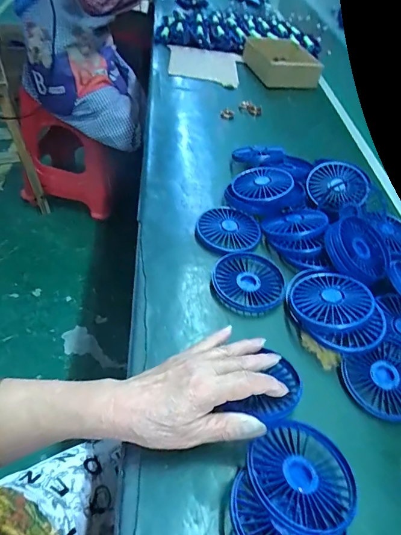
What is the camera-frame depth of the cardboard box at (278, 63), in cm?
95.6
